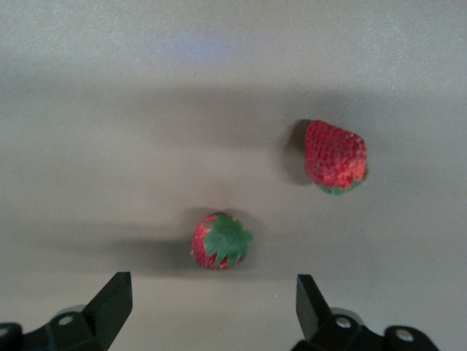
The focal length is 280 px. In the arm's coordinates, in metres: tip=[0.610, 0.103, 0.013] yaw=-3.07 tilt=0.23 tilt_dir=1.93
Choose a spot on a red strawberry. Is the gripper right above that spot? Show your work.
Red strawberry: pixel (336, 151)
Where the gripper would land: (216, 261)
Error right in the image ≈ 0.061 m
Error up in the image ≈ 0.076 m
Image right, in the arm's axes = (cos(yaw), sin(yaw)) = (cos(-3.07), sin(-3.07)) = (-0.997, -0.072)
Image up, in the arm's axes = (-sin(yaw), cos(yaw)) = (0.072, -0.997)
Move = error right * image right + error up * image up = 0.061 * (-0.997, -0.072) + 0.076 * (0.072, -0.997) = (-0.055, -0.080) m
New position = tip + move = (0.610, 0.103) + (-0.055, -0.080) = (0.555, 0.023) m
Length of the move = sqrt((-0.055)^2 + (-0.080)^2) = 0.097 m
Lined up (within 0.02 m)? 0.097 >= 0.02, so no
